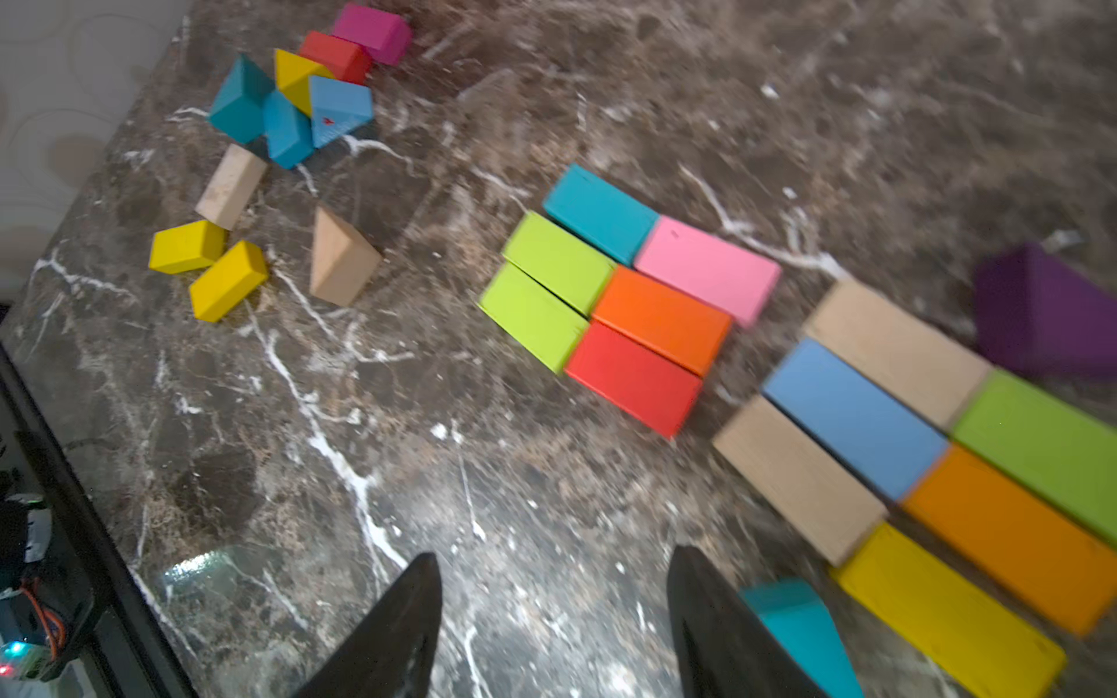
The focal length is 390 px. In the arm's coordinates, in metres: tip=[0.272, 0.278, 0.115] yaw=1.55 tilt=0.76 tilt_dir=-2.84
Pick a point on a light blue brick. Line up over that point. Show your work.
Light blue brick: pixel (587, 205)
Spot straight below the gripper: (619, 511)
Offset right in the image ~ -0.010 m
Offset up in the image ~ 0.146 m
Image right, in the arm's axes = (cos(yaw), sin(yaw)) = (cos(1.55), sin(1.55)) = (0.021, 1.000)
Image up, in the arm's axes = (-sin(yaw), cos(yaw)) = (-1.000, 0.021)
Move = offset right * image right + offset up * image up = -0.010 * (0.021, 1.000) + 0.146 * (-1.000, 0.021) = (-0.146, -0.007) m
Target = tip + move = (0.272, 0.278) + (-0.146, -0.007) = (0.126, 0.271) m
Length of the move = sqrt((-0.146)**2 + (-0.007)**2) = 0.146 m
Already lined up (within 0.02 m)? 0.146 >= 0.02, so no
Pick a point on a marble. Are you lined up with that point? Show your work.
Marble: pixel (292, 444)
Spot straight below the gripper: (619, 511)
Offset right in the image ~ -0.216 m
Offset up in the image ~ 0.029 m
Image right, in the arm's axes = (cos(yaw), sin(yaw)) = (cos(1.55), sin(1.55)) = (0.021, 1.000)
Image up, in the arm's axes = (-sin(yaw), cos(yaw)) = (-1.000, 0.021)
Move = offset right * image right + offset up * image up = -0.216 * (0.021, 1.000) + 0.029 * (-1.000, 0.021) = (-0.034, -0.215) m
Target = tip + move = (0.272, 0.278) + (-0.034, -0.215) = (0.238, 0.063) m
Length of the move = sqrt((-0.034)**2 + (-0.215)**2) = 0.218 m
Lined up (within 0.02 m)? 0.218 >= 0.02, so no
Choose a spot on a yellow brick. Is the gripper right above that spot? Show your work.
Yellow brick: pixel (238, 272)
Spot straight below the gripper: (619, 511)
Offset right in the image ~ -0.272 m
Offset up in the image ~ 0.143 m
Image right, in the arm's axes = (cos(yaw), sin(yaw)) = (cos(1.55), sin(1.55)) = (0.021, 1.000)
Image up, in the arm's axes = (-sin(yaw), cos(yaw)) = (-1.000, 0.021)
Move = offset right * image right + offset up * image up = -0.272 * (0.021, 1.000) + 0.143 * (-1.000, 0.021) = (-0.149, -0.269) m
Target = tip + move = (0.272, 0.278) + (-0.149, -0.269) = (0.123, 0.009) m
Length of the move = sqrt((-0.149)**2 + (-0.269)**2) = 0.308 m
Lined up (within 0.02 m)? 0.308 >= 0.02, so no
